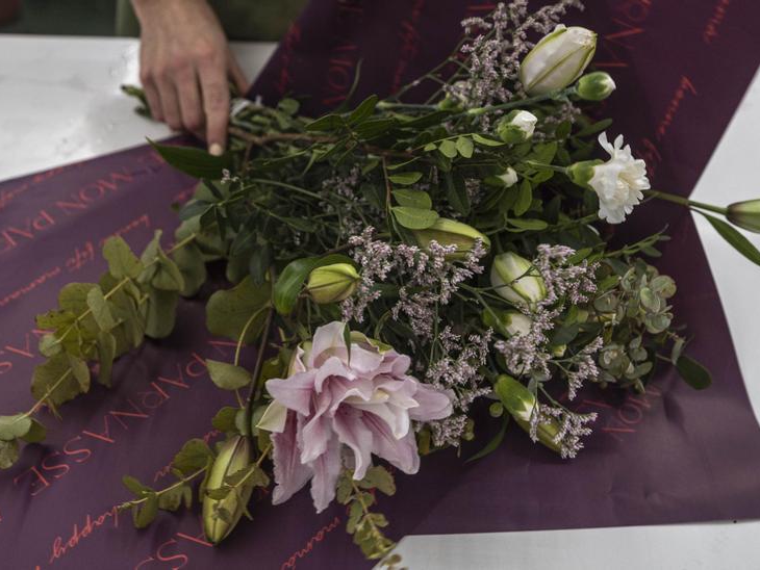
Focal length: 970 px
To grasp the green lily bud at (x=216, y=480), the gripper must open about 1.3 inches.
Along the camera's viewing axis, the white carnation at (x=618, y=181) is 23.2 inches out.
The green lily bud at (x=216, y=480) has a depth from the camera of 25.8 inches.
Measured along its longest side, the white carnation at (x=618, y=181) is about 2.1 inches.
